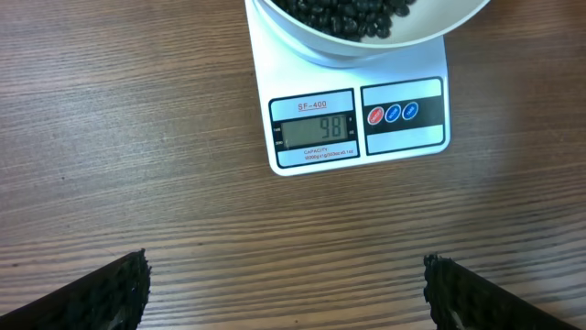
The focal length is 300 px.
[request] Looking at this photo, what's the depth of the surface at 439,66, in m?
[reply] 0.236
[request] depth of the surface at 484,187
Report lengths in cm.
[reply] 26.8
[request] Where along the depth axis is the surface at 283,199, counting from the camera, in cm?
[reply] 25.9
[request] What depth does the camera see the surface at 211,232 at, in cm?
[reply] 25.7
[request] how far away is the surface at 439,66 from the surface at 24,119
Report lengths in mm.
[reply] 341
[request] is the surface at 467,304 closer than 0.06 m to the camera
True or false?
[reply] false
